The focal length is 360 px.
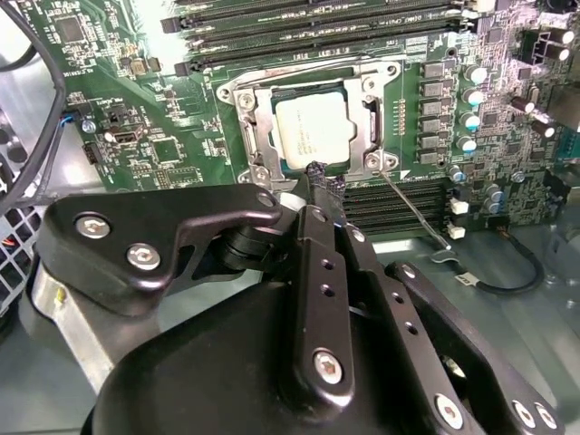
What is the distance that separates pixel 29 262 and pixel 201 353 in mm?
250

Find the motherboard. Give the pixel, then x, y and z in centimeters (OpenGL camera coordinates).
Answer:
(137, 101), at (-8.8, 6.7, -20.9)

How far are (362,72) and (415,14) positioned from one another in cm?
3.7

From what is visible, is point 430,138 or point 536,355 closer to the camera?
point 536,355

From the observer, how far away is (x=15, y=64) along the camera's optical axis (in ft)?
0.663

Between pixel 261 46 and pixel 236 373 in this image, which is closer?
pixel 236 373

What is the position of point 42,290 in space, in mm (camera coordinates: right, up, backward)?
(-51, -15, -73)

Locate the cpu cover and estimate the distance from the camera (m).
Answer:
(260, 127), 0.209 m

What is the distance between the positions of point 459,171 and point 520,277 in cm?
7.4

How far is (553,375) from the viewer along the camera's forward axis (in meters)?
0.166

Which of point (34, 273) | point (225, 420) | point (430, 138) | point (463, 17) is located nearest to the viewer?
point (225, 420)

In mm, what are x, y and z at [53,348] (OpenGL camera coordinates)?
(-53, -30, -80)

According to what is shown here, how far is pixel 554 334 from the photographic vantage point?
0.182 meters

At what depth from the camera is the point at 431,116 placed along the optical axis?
8.19 inches

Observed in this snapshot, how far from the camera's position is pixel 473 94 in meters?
0.195

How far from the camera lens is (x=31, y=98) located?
0.733 feet

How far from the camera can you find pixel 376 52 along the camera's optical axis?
19.0 centimetres

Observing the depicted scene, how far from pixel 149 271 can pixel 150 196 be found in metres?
0.026

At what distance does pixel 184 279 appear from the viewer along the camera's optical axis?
0.311 feet
